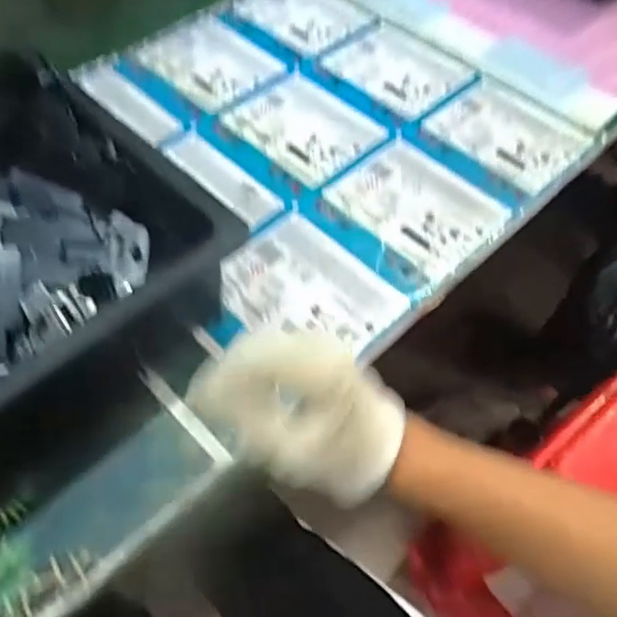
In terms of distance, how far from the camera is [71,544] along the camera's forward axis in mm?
363

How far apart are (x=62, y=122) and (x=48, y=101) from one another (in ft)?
0.063

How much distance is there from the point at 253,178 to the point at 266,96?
12.1 cm

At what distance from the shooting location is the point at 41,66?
1.419ft

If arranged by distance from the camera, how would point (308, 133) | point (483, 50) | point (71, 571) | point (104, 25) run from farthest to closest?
point (104, 25), point (483, 50), point (308, 133), point (71, 571)

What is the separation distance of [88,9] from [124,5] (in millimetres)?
129

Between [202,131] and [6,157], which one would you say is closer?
[6,157]

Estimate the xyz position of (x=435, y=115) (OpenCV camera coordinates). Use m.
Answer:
(0.130, -0.198, 0.602)

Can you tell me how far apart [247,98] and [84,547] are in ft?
1.482

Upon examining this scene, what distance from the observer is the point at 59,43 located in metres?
1.342

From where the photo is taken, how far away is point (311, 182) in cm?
54.4

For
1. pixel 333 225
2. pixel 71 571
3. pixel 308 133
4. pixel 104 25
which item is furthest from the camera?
pixel 104 25

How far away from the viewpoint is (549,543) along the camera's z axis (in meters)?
0.312

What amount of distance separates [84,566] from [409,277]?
0.311 m

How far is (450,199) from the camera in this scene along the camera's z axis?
53.3cm

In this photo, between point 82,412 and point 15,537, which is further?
point 82,412

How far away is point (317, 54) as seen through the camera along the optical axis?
2.165ft

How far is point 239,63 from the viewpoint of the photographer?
0.646 meters

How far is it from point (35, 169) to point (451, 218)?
0.339 metres

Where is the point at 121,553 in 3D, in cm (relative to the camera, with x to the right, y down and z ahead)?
(-11.6, 15.1, 36.2)

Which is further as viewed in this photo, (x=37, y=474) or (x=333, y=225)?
(x=333, y=225)

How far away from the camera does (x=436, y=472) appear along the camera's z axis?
32.3 centimetres

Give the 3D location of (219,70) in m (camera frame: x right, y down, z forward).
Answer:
(-0.097, -0.260, 0.639)
